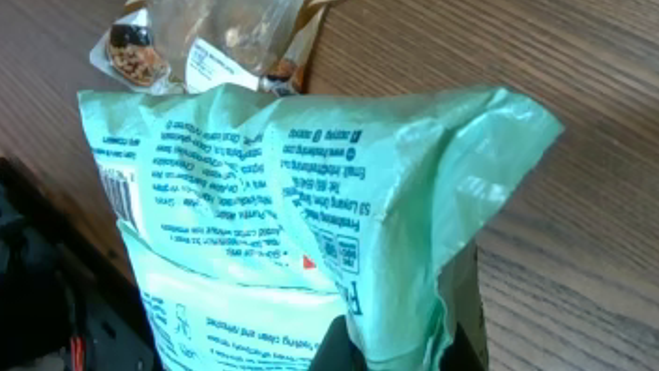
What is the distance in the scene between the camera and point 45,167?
0.514 meters

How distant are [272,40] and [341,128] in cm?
23.9

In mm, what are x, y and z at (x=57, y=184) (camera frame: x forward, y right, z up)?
(507, -209, 3)

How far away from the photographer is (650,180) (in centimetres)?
23.7

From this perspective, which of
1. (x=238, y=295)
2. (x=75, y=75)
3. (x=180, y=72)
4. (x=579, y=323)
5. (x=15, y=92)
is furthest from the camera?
(x=15, y=92)

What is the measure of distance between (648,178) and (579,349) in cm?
8.3

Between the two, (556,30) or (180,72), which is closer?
(556,30)

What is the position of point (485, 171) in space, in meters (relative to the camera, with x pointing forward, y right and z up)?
(0.082, 0.022, 0.002)

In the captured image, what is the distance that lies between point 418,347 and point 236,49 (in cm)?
26.9

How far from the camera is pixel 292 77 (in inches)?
12.91

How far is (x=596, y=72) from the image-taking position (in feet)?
0.801

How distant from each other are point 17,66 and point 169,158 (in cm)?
47.9

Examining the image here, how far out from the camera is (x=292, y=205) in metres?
0.091

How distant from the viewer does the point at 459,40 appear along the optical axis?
28.2 cm

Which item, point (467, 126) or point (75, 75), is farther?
point (75, 75)

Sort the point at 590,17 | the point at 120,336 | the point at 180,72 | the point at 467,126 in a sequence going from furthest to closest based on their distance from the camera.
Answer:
the point at 120,336, the point at 180,72, the point at 590,17, the point at 467,126

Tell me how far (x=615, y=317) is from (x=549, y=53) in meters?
0.119

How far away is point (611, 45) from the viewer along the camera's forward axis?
23.9 cm

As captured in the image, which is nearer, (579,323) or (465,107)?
(465,107)

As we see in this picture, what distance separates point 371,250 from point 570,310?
0.717 ft

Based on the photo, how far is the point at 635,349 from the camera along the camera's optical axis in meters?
0.250

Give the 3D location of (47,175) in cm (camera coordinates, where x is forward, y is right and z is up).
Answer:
(51.4, -21.9, 1.0)

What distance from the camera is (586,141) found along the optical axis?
9.88 inches
